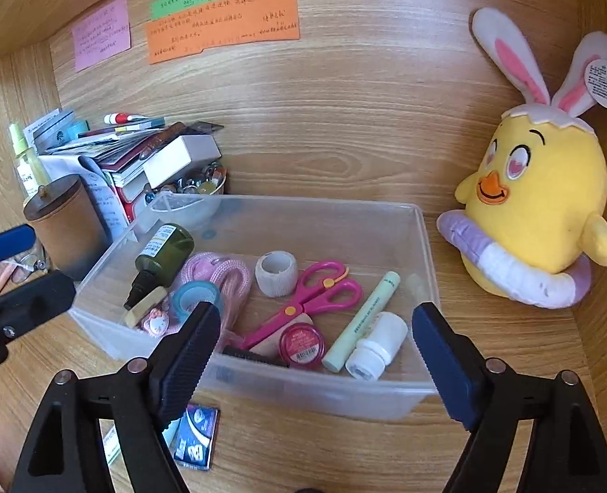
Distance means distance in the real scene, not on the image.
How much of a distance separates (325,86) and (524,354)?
329 mm

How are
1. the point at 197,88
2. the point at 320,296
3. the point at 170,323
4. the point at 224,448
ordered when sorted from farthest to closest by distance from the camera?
the point at 197,88
the point at 320,296
the point at 170,323
the point at 224,448

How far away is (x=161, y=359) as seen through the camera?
7.5 cm

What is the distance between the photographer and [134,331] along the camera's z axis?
0.150 metres

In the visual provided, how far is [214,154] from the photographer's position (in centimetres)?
33.7

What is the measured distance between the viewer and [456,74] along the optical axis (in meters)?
0.226

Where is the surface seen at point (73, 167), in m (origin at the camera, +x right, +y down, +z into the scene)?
(-0.278, -0.089, 0.253)

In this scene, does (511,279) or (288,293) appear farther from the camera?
(288,293)

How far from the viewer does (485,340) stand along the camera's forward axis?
0.661 ft

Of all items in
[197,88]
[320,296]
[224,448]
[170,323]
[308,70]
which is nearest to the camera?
[224,448]

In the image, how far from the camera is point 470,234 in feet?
0.638

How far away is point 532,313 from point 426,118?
0.233 meters

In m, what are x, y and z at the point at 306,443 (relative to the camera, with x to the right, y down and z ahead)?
(0.001, 0.134, 0.161)

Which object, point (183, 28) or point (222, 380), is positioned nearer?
point (222, 380)

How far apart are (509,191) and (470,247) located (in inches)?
2.18

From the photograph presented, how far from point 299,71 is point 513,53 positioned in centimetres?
22.3

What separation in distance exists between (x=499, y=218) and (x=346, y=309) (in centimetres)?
14.6

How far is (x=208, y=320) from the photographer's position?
100 millimetres

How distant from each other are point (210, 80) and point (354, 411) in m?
0.364

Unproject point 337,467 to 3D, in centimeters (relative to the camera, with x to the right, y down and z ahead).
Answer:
(2.0, 14.5, 14.6)

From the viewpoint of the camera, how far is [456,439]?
0.480 ft

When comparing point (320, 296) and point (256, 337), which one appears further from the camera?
point (320, 296)

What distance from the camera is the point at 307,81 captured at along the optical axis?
0.274m
